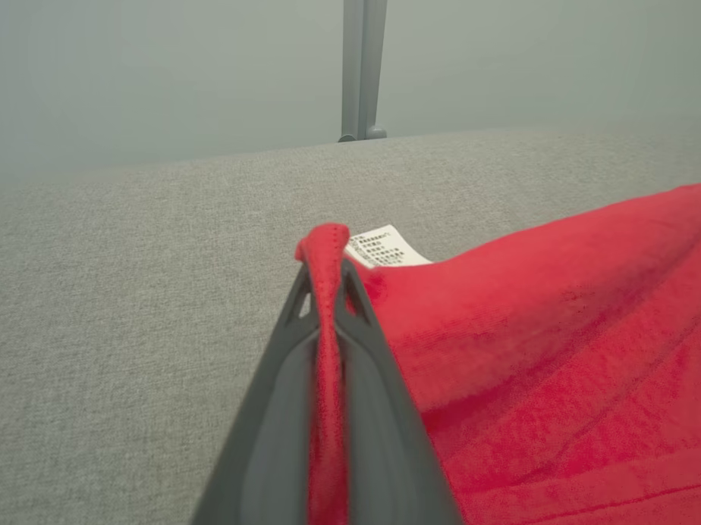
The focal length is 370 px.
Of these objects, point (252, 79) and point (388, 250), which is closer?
point (388, 250)

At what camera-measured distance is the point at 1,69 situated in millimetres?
426

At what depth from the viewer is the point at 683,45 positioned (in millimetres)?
717

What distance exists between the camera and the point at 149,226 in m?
0.237

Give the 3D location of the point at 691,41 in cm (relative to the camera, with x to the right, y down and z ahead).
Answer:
(65.1, -42.3, 71.5)

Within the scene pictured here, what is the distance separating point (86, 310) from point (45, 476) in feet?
0.270

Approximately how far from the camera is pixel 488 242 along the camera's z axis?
0.225 m

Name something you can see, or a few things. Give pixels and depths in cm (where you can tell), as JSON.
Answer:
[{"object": "white care label", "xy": [386, 247], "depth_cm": 22.9}, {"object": "pinched cloth", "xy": [324, 251]}]

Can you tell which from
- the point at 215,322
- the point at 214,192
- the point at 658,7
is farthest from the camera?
the point at 658,7

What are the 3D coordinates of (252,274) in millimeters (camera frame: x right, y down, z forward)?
(-56, 7, 209)

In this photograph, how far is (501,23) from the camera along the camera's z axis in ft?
2.050

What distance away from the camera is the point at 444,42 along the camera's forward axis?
2.051ft

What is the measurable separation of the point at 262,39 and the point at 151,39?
156mm

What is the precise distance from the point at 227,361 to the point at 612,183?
1.023 feet

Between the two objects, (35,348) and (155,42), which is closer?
(35,348)

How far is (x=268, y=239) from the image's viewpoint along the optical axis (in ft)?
0.761

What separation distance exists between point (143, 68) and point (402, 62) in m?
0.412

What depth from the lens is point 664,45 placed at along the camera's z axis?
712 mm
